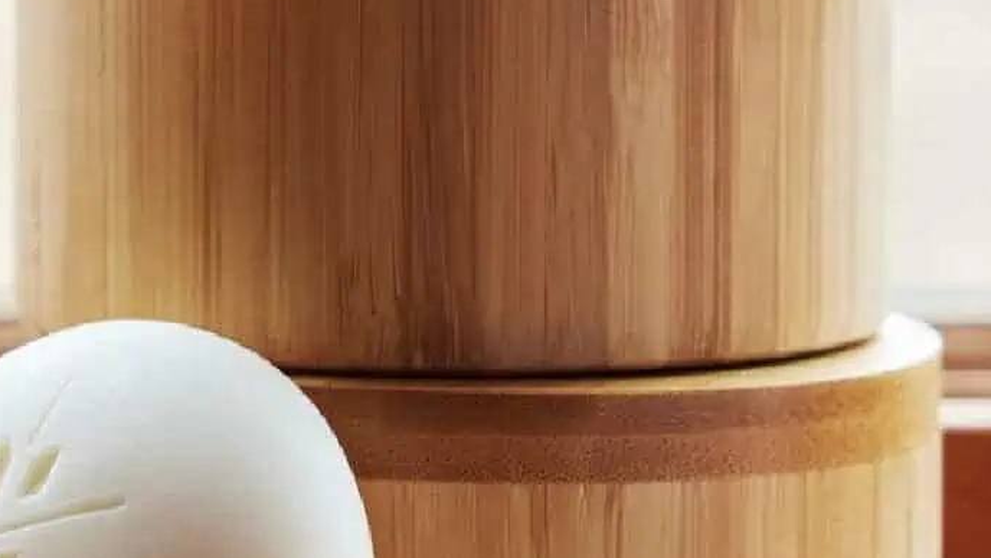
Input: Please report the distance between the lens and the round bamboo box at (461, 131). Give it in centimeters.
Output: 47.6
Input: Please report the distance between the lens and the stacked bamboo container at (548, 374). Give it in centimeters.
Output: 48.3
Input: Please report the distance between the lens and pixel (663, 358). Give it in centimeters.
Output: 48.5
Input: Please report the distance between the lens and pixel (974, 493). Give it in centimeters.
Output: 57.7
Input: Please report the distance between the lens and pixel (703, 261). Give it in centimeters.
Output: 48.5
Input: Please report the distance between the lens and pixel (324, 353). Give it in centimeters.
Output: 48.3
